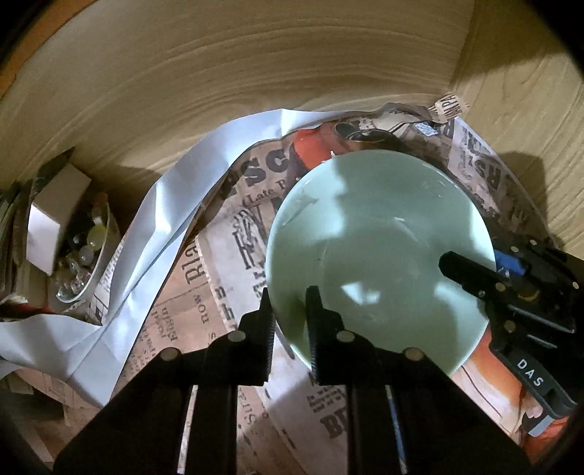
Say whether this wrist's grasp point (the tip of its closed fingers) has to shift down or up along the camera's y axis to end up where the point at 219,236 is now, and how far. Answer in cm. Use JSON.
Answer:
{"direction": "up", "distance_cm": 3.4}

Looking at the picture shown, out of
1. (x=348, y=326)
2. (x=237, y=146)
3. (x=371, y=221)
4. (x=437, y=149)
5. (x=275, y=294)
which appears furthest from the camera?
(x=437, y=149)

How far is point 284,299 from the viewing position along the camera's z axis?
0.358ft

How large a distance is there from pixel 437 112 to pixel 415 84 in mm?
56

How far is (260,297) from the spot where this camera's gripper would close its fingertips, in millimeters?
27

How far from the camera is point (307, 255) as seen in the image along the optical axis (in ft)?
0.454

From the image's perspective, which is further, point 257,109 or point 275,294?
point 257,109

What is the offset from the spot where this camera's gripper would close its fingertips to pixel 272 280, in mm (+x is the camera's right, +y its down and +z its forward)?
(-9, -13, -24)

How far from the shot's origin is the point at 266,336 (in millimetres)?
79

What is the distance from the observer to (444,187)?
0.123m

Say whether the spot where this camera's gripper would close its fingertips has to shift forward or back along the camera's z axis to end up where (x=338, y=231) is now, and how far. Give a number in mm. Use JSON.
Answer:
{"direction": "forward", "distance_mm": 20}

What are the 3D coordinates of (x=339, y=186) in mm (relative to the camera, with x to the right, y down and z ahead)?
(30, -31, 137)

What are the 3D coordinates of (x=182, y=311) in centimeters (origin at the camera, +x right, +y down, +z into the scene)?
(-7.7, 5.4, 14.0)

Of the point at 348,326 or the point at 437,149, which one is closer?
the point at 348,326

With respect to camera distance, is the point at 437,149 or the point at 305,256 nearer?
the point at 305,256

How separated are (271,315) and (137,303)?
0.381ft

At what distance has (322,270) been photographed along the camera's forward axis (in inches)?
5.66

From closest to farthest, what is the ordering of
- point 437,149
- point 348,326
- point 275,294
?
point 275,294 < point 348,326 < point 437,149

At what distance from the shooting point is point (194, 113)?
5.52 inches

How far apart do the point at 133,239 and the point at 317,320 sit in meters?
0.135

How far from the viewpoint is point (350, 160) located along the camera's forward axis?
12.9 cm

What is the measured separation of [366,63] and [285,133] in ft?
0.328

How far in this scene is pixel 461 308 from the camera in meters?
0.110

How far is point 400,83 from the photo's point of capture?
0.169m

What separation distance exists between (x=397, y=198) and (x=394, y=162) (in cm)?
2.7

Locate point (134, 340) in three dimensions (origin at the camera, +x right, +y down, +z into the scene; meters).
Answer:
(-0.119, 0.080, 0.126)

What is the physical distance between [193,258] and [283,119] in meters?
0.135
